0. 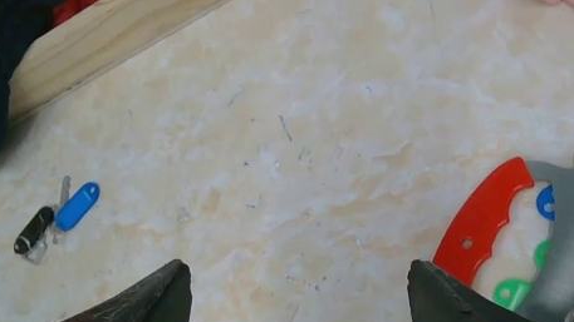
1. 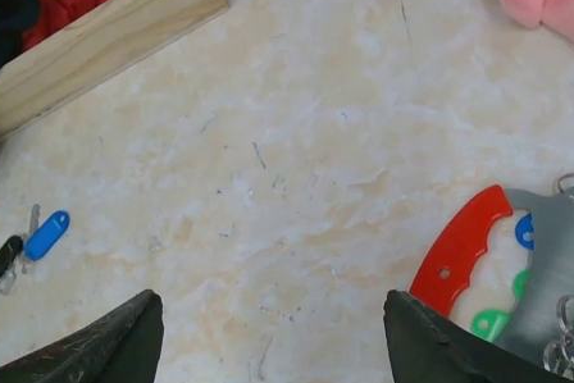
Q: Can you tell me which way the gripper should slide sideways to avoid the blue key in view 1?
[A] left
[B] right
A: [B] right
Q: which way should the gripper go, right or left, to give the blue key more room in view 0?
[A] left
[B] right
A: [B] right
